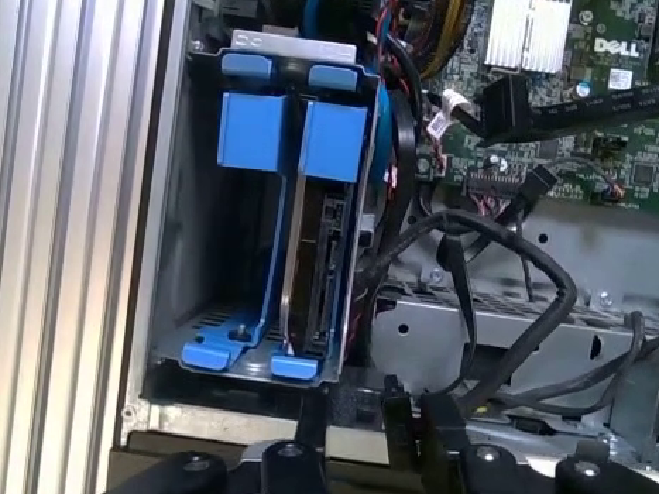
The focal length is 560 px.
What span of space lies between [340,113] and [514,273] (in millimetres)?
194

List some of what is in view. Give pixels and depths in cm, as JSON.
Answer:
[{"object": "motherboard", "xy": [642, 23], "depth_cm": 31.9}, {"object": "disk", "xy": [333, 139], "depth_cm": 19.5}]

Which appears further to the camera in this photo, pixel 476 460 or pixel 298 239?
pixel 298 239

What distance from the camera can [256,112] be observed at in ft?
0.64

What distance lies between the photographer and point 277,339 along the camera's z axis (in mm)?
237

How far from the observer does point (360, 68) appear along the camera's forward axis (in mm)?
194

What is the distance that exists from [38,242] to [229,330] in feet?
0.62

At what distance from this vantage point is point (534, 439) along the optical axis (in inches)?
8.57

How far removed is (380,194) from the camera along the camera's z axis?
252 mm

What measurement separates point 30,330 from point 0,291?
0.104 ft

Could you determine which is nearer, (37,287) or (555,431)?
(555,431)

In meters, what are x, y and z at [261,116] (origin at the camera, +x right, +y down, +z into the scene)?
(-0.024, -0.046, 0.195)

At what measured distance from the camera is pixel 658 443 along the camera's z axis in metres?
0.21

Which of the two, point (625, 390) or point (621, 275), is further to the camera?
point (621, 275)

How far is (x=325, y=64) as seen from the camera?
0.20m

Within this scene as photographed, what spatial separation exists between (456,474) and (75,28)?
0.35 meters

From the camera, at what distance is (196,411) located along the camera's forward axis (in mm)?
190

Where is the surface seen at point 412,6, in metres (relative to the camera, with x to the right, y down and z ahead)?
(0.045, -0.131, 0.302)
